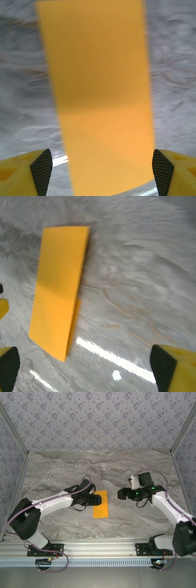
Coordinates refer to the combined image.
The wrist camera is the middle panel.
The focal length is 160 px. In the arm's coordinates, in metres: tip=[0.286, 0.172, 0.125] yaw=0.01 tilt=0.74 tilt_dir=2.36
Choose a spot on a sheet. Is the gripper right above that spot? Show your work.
Sheet: pixel (59, 287)
Going straight down, the gripper lands at: (138, 326)
Offset right in the picture ≈ -0.109 m
Offset up in the picture ≈ 0.052 m
Picture right, in the arm's axes = (cos(yaw), sin(yaw)) = (cos(0.01), sin(0.01)) = (1.000, 0.010)
Picture up, in the arm's axes = (-sin(yaw), cos(yaw)) = (-0.010, 1.000)
Move = offset right * picture right + offset up * picture up = -0.109 * (1.000, 0.010) + 0.052 * (-0.010, 1.000) = (-0.110, 0.051) m
Target = tip + move = (0.286, 0.172) + (-0.110, 0.051) = (0.176, 0.223) m
Length of the move = sqrt((-0.110)^2 + 0.051^2) = 0.121 m
Lined up (within 0.02 m)? 0.121 >= 0.02, so no
